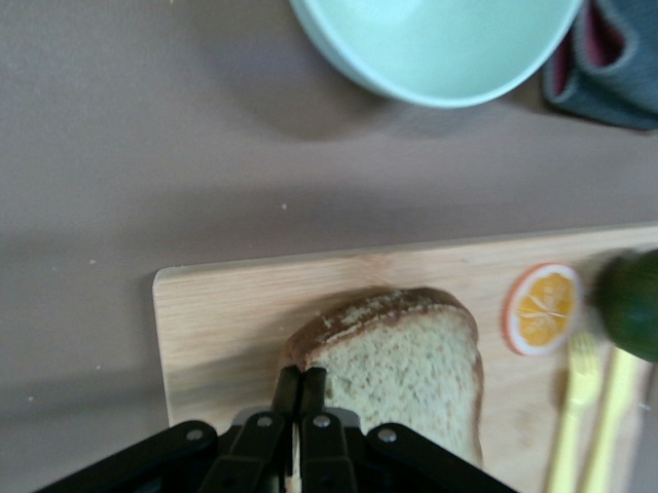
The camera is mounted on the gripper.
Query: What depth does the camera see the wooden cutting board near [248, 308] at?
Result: ~17.9 cm
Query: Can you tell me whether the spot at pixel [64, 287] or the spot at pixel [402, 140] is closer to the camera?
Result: The spot at pixel [64, 287]
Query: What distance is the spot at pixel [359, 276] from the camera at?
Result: ~19.3 cm
